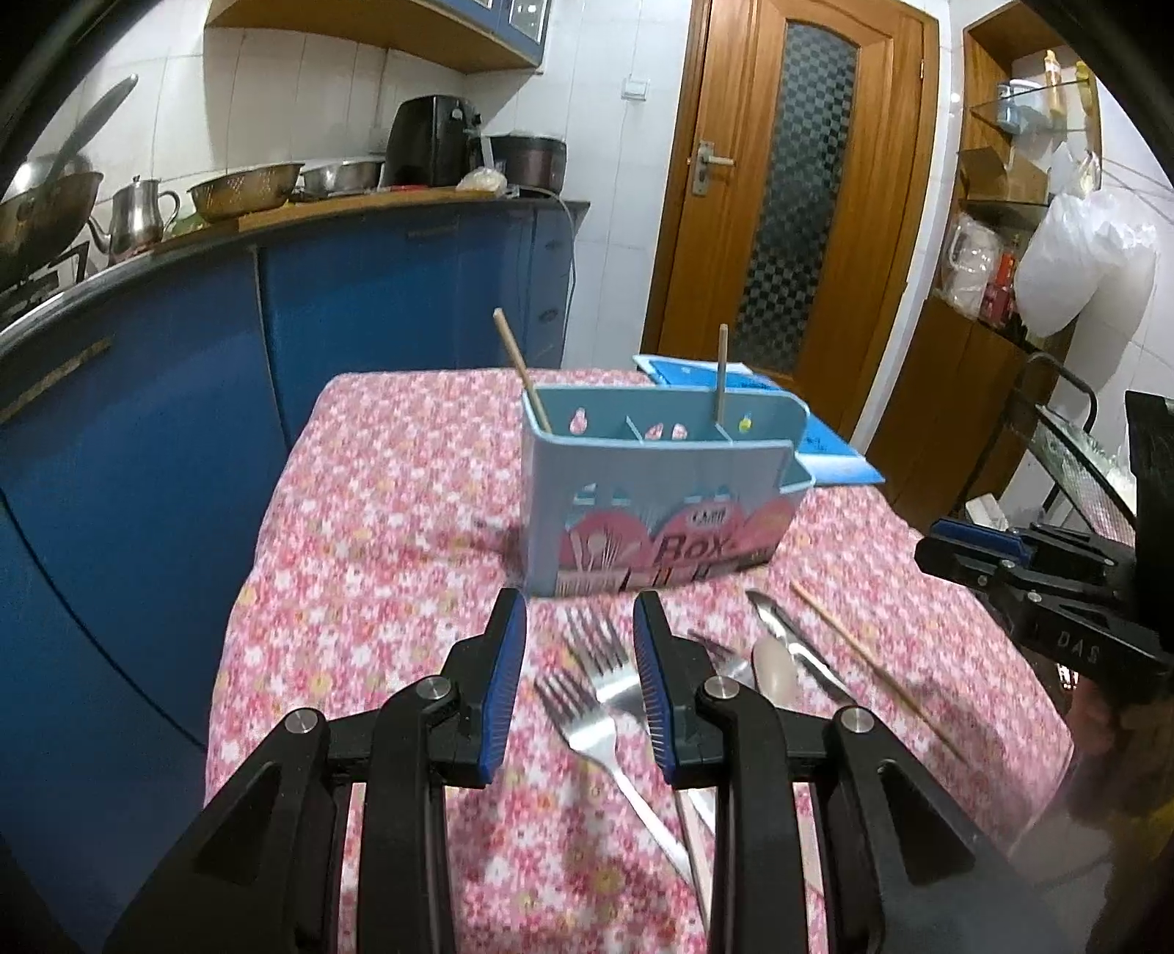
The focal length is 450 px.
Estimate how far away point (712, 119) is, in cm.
96.8
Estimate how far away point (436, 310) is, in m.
0.786
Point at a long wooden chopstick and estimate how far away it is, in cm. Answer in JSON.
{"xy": [800, 591], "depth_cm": 28.4}
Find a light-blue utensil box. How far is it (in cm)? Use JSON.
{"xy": [637, 492], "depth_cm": 22.9}
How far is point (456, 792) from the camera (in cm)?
16.2
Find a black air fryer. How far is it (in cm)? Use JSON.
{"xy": [434, 127], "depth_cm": 77.7}
